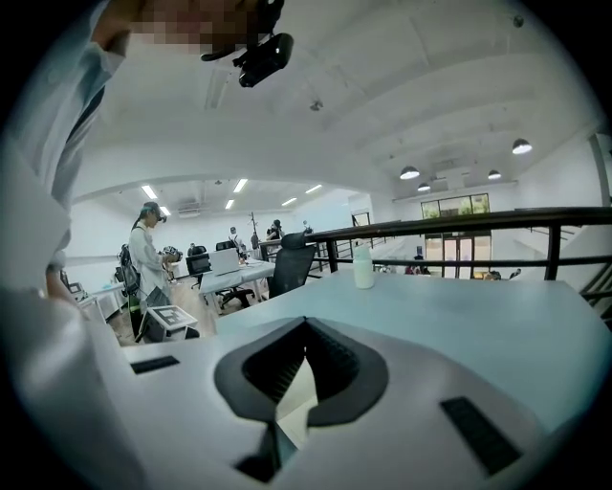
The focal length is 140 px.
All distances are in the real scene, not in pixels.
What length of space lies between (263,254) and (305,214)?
3554mm

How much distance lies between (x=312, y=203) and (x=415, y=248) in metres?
5.055

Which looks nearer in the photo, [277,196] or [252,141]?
[252,141]

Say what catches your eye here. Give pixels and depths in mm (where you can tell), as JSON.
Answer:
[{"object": "bottle", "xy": [362, 265], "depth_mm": 583}, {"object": "cream page", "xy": [298, 391]}]

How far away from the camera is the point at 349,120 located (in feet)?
8.731

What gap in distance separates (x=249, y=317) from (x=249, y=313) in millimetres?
34

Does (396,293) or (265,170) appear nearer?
(396,293)

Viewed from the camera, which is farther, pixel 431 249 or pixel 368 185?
pixel 431 249

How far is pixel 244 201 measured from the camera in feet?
17.882

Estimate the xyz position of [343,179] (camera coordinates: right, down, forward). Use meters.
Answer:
(0.962, -1.821, 3.691)

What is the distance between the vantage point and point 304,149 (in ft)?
9.369

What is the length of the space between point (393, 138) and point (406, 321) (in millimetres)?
4772

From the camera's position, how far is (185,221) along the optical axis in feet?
14.887

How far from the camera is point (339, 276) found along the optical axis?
0.825 m

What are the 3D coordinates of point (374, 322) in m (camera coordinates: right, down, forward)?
(0.190, 0.221, 0.369)

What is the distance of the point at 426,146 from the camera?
3.198 meters

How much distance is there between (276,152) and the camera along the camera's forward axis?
2.490m

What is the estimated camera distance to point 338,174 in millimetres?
3542
